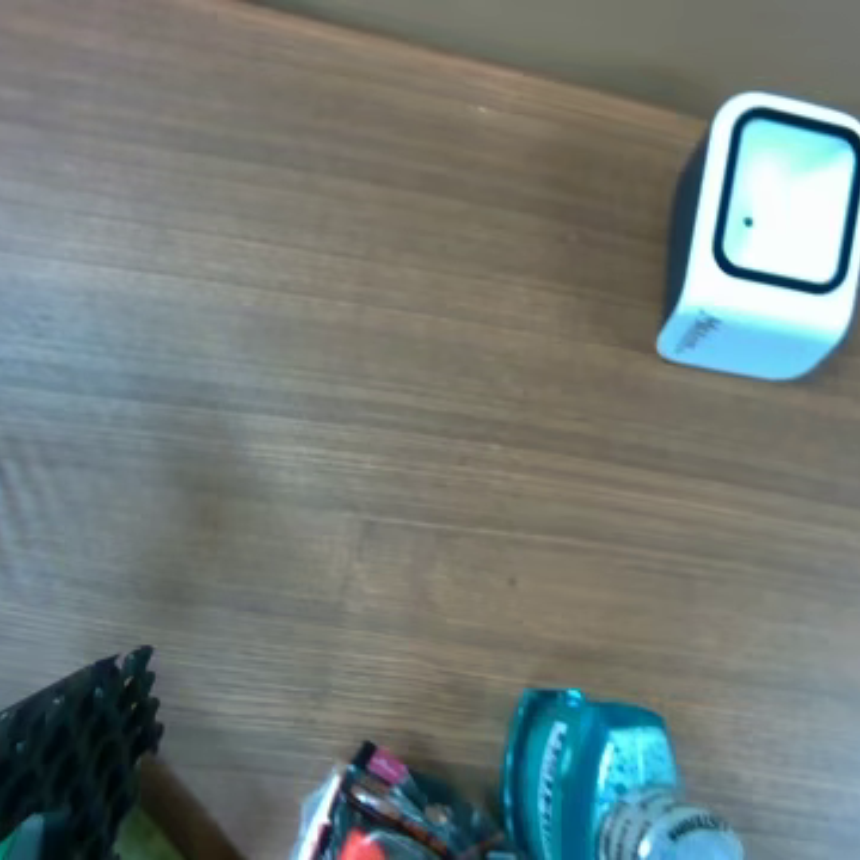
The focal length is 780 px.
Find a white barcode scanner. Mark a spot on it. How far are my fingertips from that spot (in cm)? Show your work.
Where the fingertips would meet: pixel (516, 706), depth ≈ 9.5 cm
White barcode scanner: pixel (779, 175), depth ≈ 37.8 cm
Ahead = object depth - fingertip depth = 37.8 - 9.5 = 28.3 cm
Right of the fingertips ≈ 12.6 cm
Down from the fingertips ≈ -15.9 cm
Total distance = √(ahead² + right² + down²) = √(28.3² + 12.6² + (-15.9)²) = 34.8 cm
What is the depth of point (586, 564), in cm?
39.0
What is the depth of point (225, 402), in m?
0.38
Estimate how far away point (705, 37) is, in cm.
43.0
